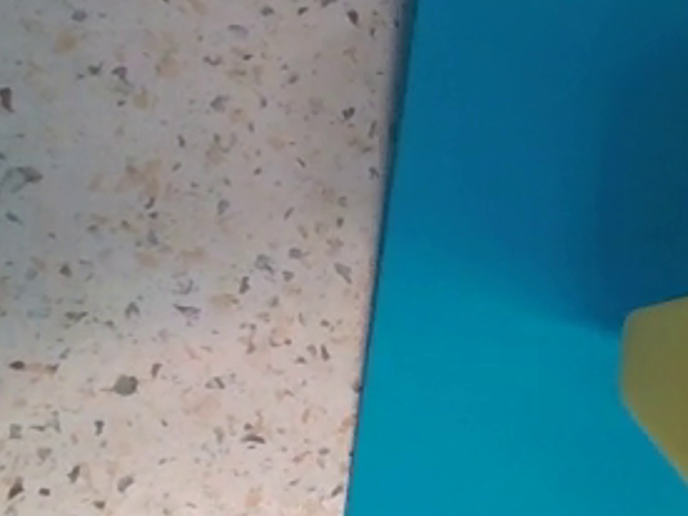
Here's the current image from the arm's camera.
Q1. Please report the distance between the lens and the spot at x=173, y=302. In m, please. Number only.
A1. 0.160

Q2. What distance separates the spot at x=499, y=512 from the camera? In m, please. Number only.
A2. 0.178

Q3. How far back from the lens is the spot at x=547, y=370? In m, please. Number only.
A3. 0.172

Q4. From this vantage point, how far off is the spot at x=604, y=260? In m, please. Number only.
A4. 0.167

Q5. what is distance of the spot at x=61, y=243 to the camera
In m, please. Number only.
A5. 0.152

